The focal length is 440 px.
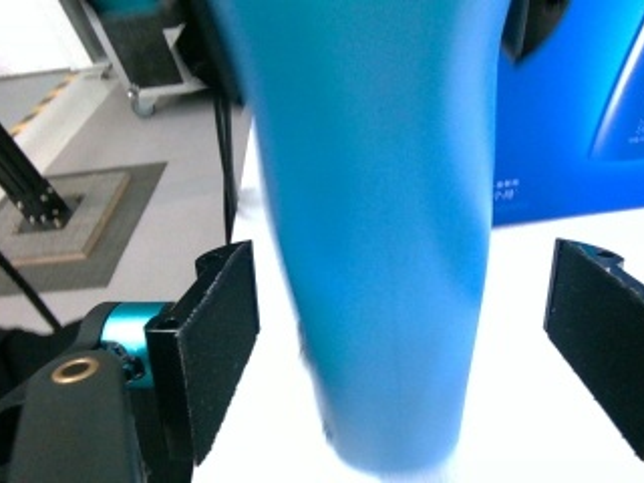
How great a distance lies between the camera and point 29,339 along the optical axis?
1.170ft

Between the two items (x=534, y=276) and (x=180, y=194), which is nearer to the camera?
(x=534, y=276)

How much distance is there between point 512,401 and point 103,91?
2733 millimetres

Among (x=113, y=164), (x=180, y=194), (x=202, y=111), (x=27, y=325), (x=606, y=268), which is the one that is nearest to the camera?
(x=606, y=268)

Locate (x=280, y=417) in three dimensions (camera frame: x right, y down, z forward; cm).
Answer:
(-2.0, 8.9, 22.4)

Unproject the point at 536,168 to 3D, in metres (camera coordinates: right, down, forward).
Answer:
(0.129, -0.044, 0.253)

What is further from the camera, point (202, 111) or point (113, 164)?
point (202, 111)

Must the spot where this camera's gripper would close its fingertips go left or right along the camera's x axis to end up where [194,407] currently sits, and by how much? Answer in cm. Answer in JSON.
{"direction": "left", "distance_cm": 3.7}

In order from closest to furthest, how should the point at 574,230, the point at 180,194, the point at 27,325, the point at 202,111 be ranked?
the point at 574,230, the point at 27,325, the point at 180,194, the point at 202,111

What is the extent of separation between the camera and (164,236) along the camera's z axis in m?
1.46

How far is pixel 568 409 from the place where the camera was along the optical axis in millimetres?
198

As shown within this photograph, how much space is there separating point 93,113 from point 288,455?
2.45 metres

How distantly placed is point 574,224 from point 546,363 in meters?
0.11

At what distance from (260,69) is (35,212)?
1783 mm

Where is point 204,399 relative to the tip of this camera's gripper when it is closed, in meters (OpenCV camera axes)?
(-0.036, 0.019, -0.040)

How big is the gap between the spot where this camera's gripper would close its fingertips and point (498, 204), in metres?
0.19

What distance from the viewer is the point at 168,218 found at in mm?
1527

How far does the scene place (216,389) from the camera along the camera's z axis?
7.6 cm

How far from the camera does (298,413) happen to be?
224 mm

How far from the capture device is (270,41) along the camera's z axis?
0.07 metres

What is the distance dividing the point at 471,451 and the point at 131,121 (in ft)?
7.34

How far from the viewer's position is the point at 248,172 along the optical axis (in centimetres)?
38.7

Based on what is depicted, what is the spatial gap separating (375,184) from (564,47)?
7.42 inches

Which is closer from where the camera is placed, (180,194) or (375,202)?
(375,202)

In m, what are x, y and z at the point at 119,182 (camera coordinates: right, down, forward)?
(-0.760, -0.225, 1.712)

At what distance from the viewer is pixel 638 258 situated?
0.819 ft

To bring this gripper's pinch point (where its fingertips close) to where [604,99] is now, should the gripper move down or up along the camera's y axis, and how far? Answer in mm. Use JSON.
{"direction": "up", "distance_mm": 83}
